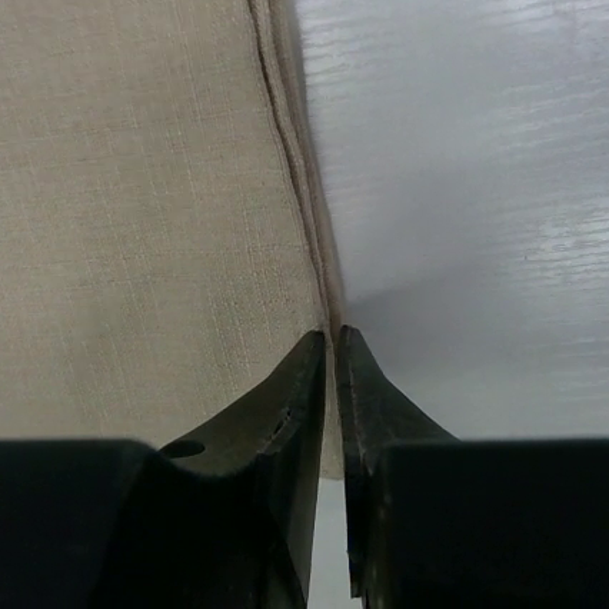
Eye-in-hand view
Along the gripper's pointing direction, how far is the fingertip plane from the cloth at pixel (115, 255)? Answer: The gripper's remaining advance to be level with the cloth at pixel (115, 255) is 1.0 inches.
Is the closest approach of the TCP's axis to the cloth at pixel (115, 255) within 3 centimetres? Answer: nope
